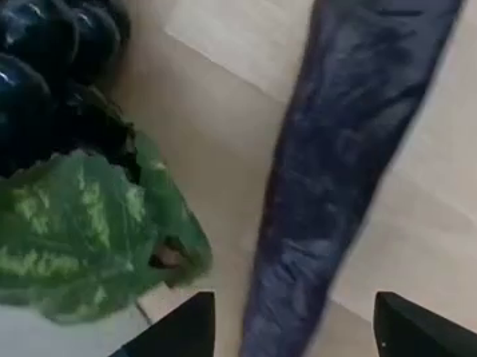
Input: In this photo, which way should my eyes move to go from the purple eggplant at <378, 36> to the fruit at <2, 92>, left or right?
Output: left
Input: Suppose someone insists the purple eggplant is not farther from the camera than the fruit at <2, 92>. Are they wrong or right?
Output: wrong
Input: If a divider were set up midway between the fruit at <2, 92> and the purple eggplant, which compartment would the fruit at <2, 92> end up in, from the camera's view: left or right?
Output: left
